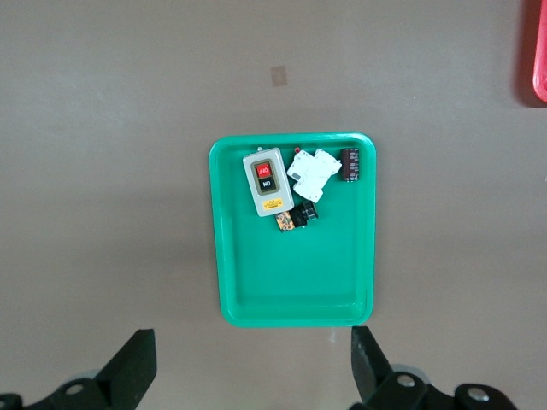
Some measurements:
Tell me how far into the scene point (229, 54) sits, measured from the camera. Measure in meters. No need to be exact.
About 0.52 m.
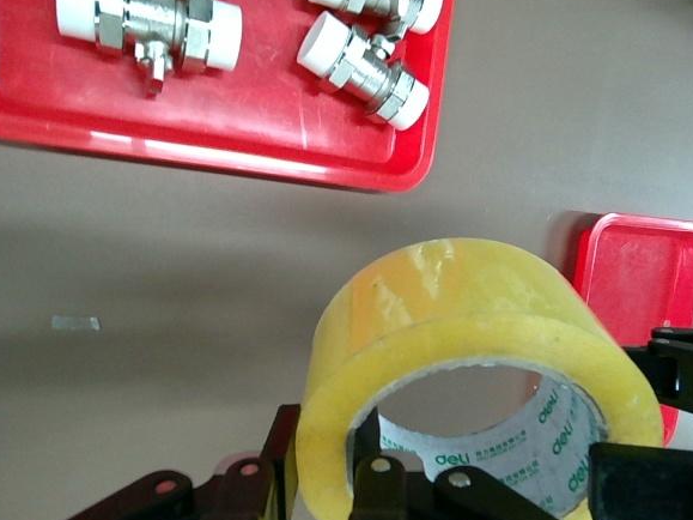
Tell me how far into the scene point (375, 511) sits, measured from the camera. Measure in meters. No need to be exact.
About 0.09 m.
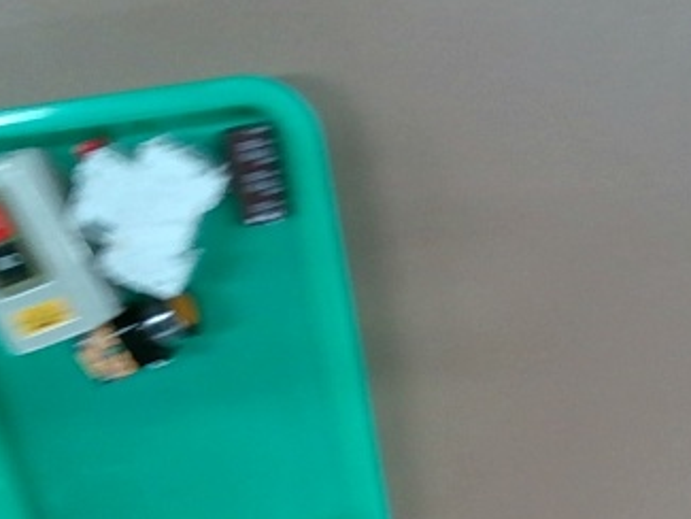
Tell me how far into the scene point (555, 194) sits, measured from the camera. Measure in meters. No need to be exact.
About 0.47 m.
